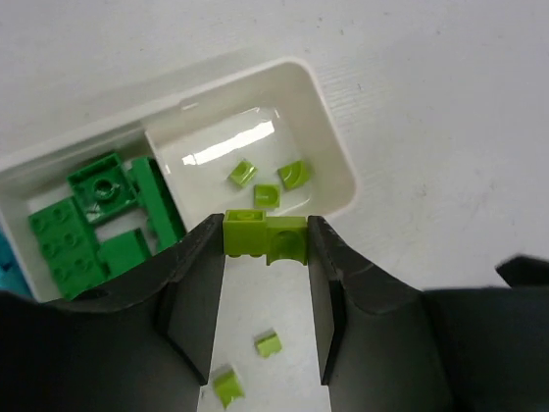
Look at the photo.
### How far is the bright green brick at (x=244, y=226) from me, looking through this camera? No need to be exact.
It's roughly 13 centimeters from the lens.

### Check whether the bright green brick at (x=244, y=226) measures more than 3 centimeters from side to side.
no

